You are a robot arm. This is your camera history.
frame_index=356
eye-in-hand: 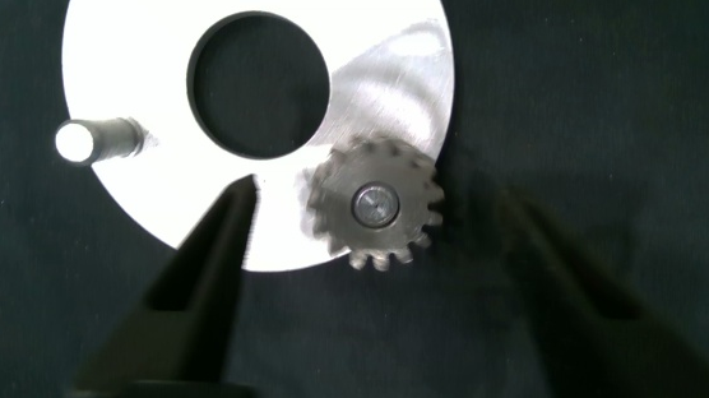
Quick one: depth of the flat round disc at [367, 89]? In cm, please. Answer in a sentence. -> It's 14.7 cm away.
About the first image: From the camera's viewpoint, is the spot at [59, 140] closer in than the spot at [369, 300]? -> Yes
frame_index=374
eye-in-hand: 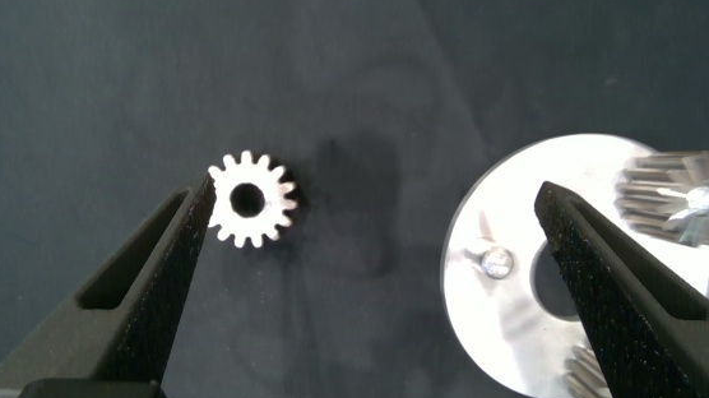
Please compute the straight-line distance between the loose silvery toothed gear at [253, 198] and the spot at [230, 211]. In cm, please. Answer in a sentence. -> I get 1.5 cm.
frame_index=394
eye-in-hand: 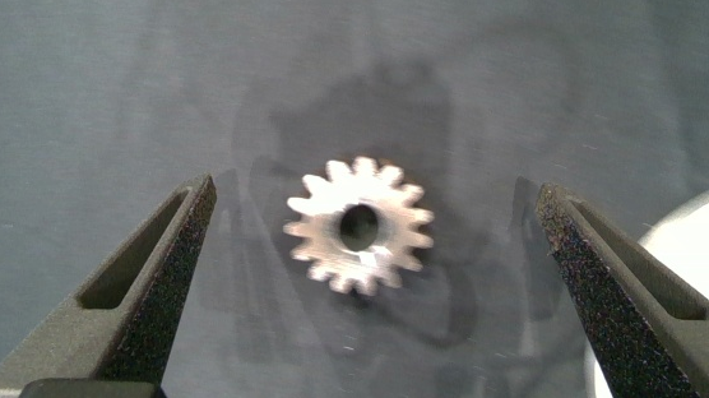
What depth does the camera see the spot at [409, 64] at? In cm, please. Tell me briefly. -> Close to 14.0 cm.
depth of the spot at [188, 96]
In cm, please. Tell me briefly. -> 14.1 cm from the camera.
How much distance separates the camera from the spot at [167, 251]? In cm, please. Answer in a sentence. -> It's 9.0 cm away.
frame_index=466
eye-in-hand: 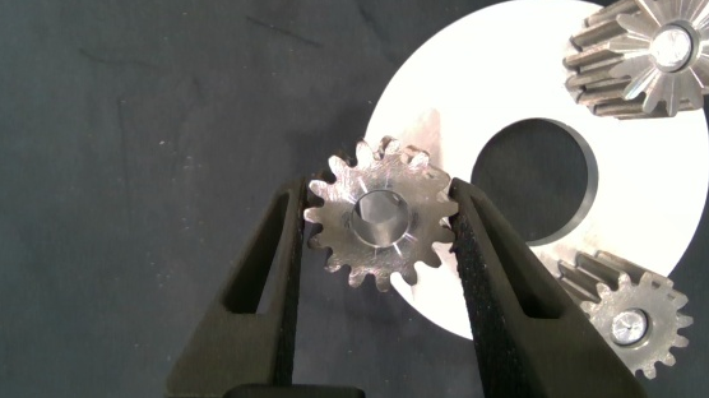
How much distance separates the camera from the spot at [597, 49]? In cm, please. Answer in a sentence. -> I'd say 14.3 cm.
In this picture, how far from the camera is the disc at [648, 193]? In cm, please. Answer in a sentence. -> I'd say 16.8 cm.
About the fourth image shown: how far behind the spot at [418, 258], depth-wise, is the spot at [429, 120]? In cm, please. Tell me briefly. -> Just about 4.8 cm.
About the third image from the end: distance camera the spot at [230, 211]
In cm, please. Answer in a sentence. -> It's about 18.2 cm away.
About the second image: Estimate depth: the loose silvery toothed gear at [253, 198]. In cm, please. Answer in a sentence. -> That's 19.3 cm.
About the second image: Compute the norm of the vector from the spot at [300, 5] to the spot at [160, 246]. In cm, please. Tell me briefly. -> Close to 14.8 cm.
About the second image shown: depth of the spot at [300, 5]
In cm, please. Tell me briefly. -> Looks like 19.7 cm.
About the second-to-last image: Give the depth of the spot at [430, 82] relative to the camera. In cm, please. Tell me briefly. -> Roughly 14.1 cm from the viewpoint.
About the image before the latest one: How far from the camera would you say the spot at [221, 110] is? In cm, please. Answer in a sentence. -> It's 14.2 cm away.
